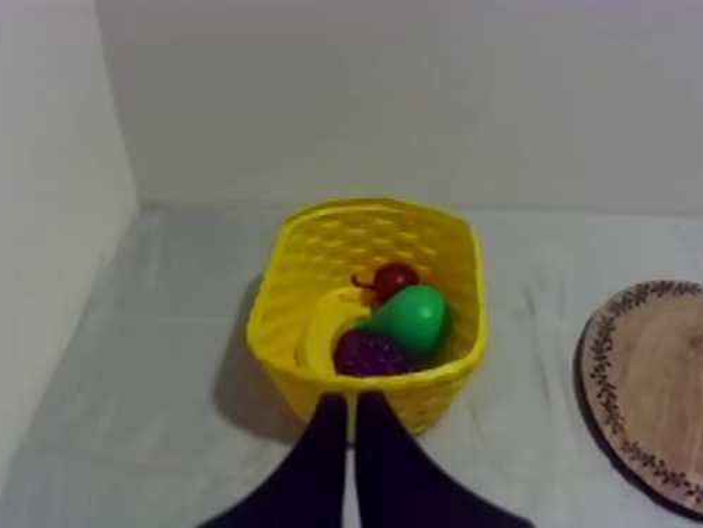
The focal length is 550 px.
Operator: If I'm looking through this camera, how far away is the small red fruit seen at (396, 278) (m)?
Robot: 0.562
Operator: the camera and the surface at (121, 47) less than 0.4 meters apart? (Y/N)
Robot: N
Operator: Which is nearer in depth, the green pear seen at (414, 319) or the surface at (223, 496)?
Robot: surface at (223, 496)
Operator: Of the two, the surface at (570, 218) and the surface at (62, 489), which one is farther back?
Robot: surface at (570, 218)
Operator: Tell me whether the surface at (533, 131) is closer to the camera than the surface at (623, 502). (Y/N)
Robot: N
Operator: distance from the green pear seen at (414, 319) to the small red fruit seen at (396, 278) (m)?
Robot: 0.081
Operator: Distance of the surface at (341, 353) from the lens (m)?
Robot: 0.479
